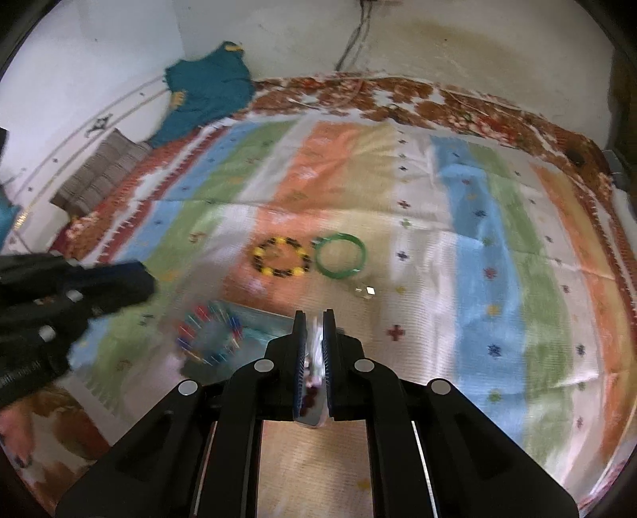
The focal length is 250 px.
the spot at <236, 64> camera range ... 79.7 cm
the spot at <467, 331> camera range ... 25.3 cm
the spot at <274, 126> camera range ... 62.7 cm
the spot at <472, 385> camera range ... 21.0 cm
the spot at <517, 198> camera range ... 39.1 cm
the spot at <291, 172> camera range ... 46.9 cm
